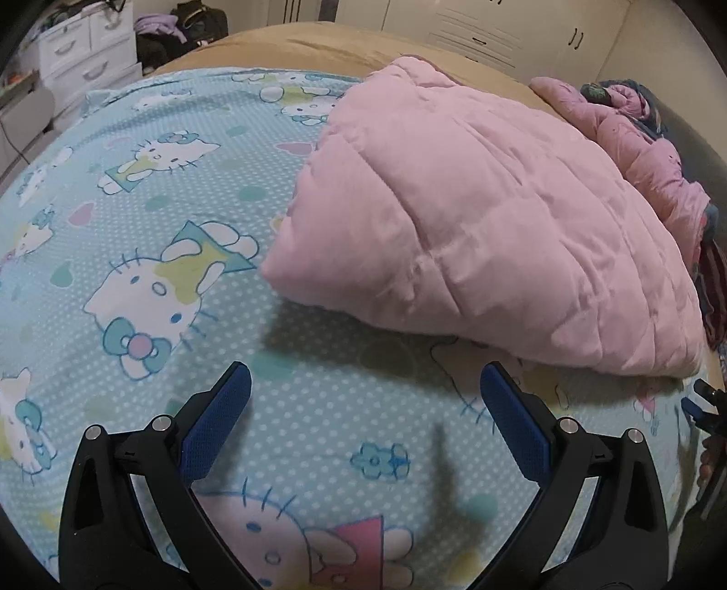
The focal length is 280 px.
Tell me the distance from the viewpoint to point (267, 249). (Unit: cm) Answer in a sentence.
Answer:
The distance from the camera to point (267, 249) is 16.5 cm.
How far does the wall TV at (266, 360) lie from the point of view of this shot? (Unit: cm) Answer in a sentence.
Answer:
I don't see the wall TV anywhere in the frame.
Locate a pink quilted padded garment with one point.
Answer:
(478, 225)
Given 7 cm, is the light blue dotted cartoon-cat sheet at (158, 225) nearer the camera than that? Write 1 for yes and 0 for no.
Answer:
0
